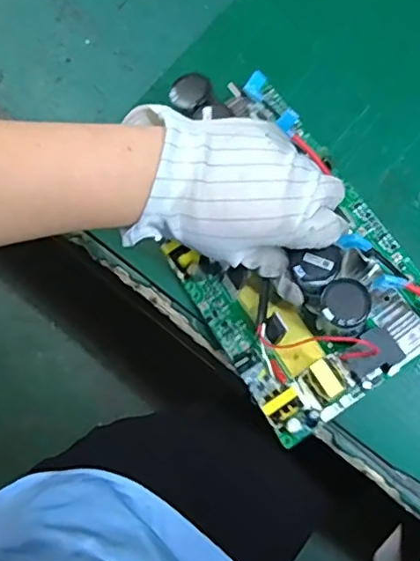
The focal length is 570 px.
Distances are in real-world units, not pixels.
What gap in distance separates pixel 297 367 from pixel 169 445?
0.243 meters

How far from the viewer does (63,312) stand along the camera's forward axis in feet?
3.938

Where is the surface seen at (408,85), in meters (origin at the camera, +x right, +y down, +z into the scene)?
(0.163, -0.160, 0.446)

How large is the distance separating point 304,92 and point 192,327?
210mm

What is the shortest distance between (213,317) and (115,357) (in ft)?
2.621

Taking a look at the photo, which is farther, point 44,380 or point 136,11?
point 44,380

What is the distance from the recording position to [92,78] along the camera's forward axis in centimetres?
47.8

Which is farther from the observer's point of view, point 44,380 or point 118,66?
point 44,380

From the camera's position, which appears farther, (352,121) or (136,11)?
(136,11)

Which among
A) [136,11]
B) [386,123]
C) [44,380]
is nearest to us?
[386,123]

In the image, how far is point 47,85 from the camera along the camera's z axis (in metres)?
0.477

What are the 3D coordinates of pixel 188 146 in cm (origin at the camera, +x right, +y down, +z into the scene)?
(-1.1, -7.2, 30.7)

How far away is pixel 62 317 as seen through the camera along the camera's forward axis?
1.199 m

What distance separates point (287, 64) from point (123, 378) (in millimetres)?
800

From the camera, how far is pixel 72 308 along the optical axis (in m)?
1.199

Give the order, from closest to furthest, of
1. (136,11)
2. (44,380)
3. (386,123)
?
(386,123), (136,11), (44,380)

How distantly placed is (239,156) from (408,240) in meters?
0.168

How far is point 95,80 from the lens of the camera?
0.477m

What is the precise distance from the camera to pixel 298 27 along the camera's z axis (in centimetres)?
47.0

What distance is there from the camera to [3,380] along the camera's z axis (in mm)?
1183

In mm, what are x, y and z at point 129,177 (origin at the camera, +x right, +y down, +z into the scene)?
(-40, -53, 296)

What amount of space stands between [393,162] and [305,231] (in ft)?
0.527

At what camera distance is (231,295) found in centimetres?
39.3
